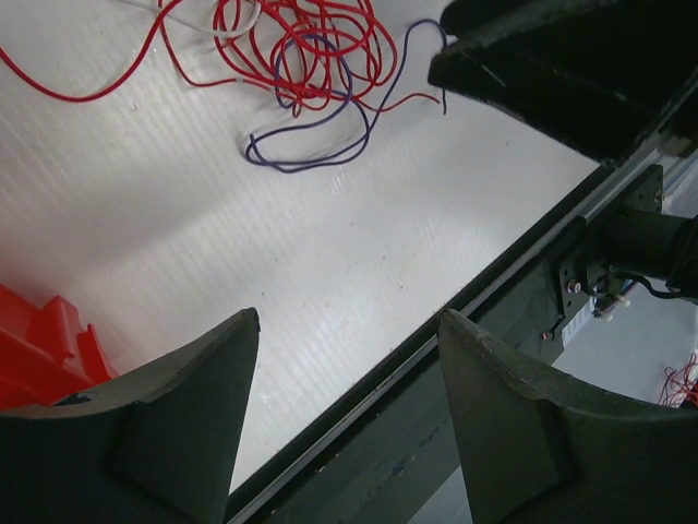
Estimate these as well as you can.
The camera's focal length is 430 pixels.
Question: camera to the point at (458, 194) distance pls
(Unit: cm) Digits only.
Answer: 30.2

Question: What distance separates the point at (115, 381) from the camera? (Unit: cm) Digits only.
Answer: 8.5

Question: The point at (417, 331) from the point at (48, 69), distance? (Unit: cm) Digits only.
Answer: 25.8

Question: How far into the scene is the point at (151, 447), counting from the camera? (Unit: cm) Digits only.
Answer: 7.1

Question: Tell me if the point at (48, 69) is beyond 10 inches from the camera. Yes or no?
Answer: No

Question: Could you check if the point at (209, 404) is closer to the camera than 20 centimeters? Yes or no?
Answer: Yes

